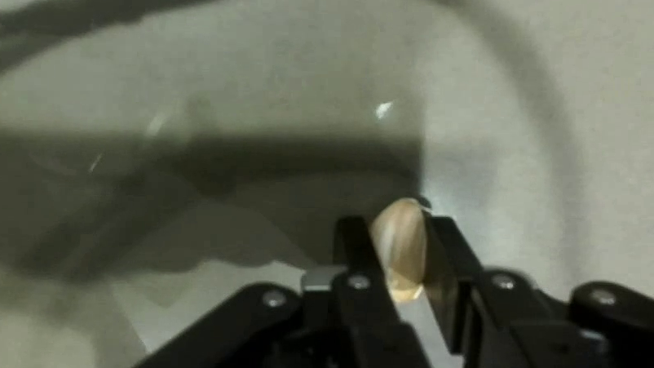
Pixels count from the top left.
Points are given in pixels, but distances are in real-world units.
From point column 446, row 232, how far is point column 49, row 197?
Just about 104 millimetres.

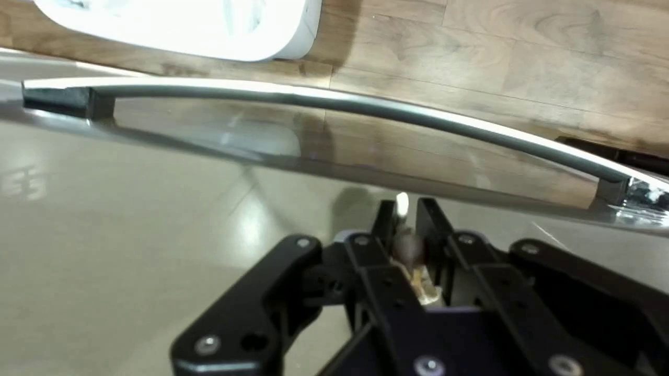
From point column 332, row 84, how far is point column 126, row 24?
Just about 648 millimetres.

